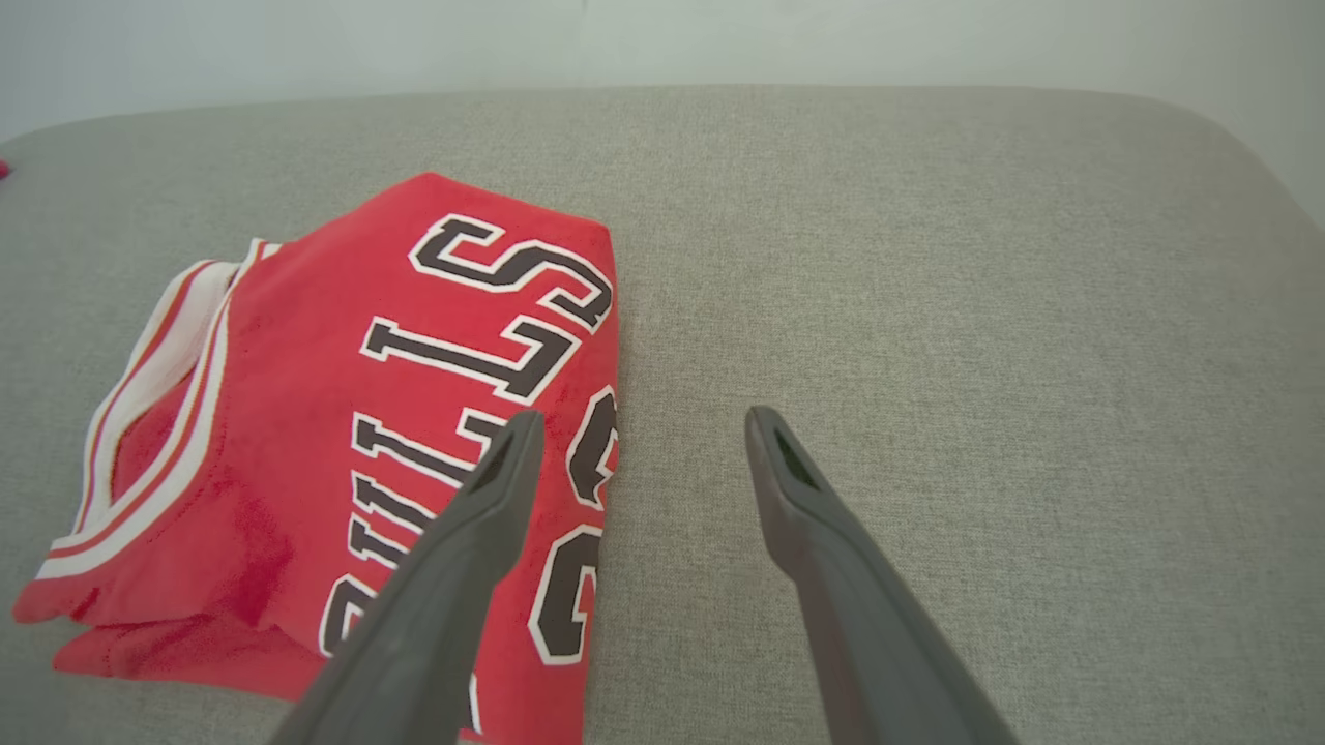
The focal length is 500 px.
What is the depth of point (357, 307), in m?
0.162
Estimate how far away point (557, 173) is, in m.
0.289
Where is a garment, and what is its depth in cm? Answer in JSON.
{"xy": [337, 360], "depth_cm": 16.4}
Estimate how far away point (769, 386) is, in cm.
21.0
